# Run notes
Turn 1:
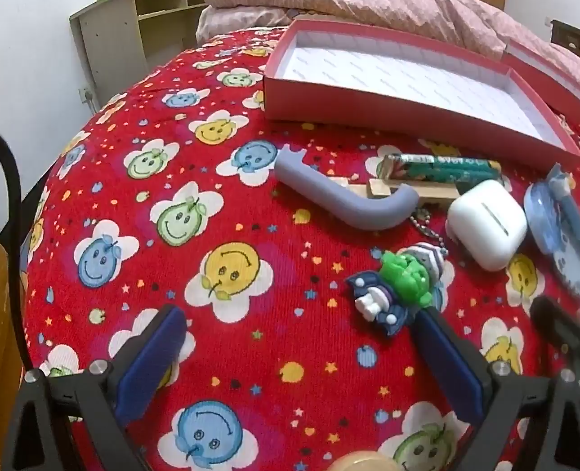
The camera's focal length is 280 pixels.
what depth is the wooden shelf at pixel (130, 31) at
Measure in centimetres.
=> 82.1 cm
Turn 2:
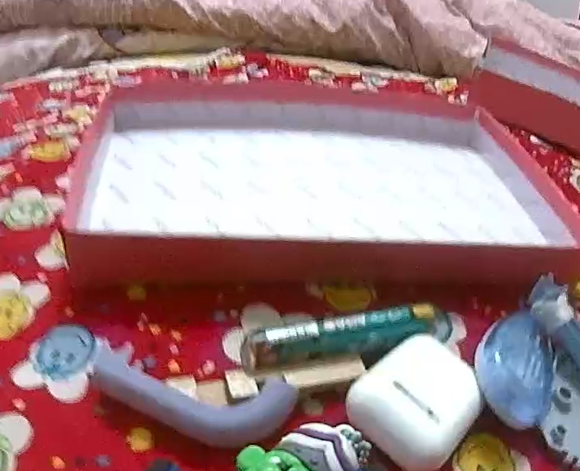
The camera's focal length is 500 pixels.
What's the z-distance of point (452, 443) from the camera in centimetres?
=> 15.9 cm
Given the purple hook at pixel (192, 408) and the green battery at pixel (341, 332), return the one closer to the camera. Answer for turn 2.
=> the purple hook
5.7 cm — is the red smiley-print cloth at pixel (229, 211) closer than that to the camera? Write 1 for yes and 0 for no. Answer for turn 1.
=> 0
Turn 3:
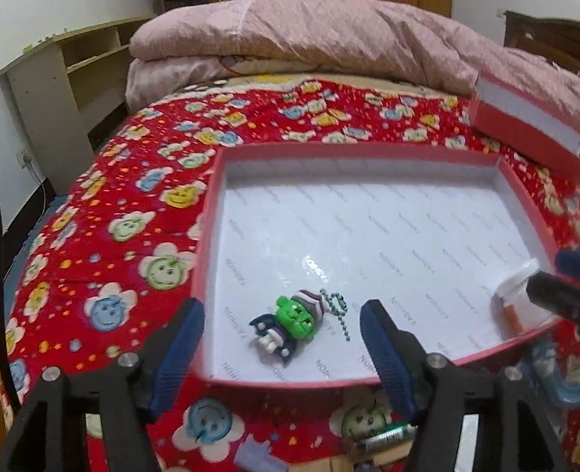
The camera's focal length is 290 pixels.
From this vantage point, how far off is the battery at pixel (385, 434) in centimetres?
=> 11.0 cm
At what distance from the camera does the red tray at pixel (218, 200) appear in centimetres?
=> 20.6 cm
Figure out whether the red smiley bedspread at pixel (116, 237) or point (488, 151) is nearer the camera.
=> the red smiley bedspread at pixel (116, 237)
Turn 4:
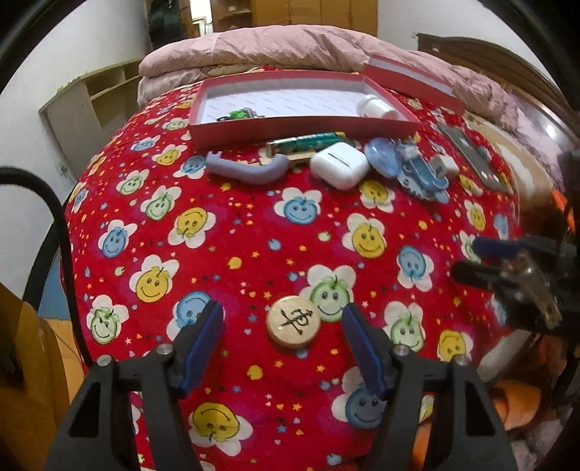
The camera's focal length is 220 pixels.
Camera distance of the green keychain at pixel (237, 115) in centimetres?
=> 21.6 cm
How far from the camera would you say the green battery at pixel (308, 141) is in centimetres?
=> 19.1 cm
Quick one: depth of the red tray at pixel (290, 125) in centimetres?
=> 20.5 cm
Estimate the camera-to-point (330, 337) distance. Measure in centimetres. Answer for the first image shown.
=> 10.6 cm
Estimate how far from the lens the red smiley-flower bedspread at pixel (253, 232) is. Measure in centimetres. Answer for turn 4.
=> 16.3 cm
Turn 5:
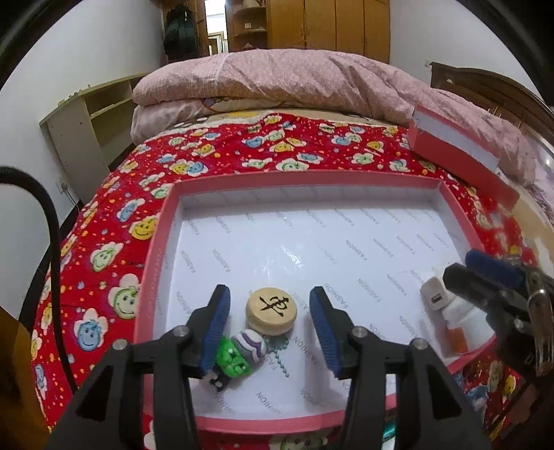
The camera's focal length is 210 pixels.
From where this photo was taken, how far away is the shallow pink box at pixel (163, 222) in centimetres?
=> 14.6 cm
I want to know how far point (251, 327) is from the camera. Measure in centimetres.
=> 12.8 cm
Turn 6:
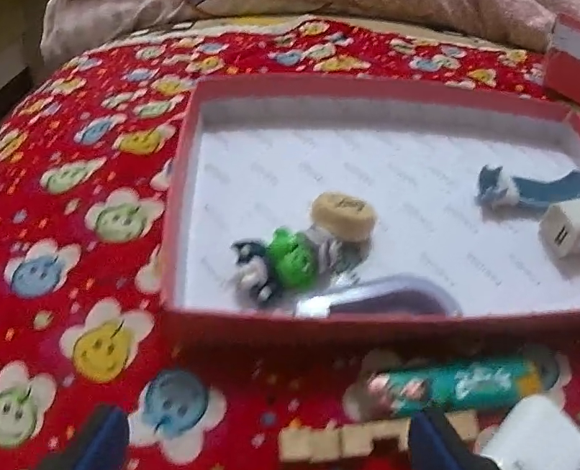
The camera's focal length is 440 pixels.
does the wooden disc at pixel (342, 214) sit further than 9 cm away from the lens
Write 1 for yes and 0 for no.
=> 1
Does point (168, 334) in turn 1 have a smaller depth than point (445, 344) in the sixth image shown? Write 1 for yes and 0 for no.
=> 1
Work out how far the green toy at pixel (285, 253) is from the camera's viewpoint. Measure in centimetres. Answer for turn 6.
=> 18.7 cm
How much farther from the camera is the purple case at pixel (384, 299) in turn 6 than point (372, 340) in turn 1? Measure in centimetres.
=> 7.5 cm
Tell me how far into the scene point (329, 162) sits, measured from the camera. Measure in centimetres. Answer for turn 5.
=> 26.5 cm
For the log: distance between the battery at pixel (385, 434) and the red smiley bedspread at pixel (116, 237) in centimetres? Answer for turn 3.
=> 22.8 cm
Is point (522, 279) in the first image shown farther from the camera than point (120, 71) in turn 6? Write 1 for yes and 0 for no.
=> 0
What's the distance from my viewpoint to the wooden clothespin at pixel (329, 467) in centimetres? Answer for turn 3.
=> 11.1 cm
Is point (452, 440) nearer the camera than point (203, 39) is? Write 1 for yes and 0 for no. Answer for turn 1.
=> 1
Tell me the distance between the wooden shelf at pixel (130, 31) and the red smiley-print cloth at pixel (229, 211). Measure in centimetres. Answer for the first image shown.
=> 131.8 cm
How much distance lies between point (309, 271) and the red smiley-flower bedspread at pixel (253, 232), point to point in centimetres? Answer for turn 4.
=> 5.0 cm
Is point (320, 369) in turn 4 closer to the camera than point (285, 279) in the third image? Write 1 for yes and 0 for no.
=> 1
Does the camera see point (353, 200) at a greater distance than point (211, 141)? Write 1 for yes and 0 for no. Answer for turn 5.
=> 0
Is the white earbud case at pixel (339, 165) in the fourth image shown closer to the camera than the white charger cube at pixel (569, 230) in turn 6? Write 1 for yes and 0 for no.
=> 1
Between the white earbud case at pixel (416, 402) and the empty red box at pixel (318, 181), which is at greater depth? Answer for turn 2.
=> the empty red box
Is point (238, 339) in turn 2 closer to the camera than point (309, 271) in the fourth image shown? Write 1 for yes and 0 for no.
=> 0
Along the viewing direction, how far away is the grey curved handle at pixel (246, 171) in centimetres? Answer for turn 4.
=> 17.4 cm
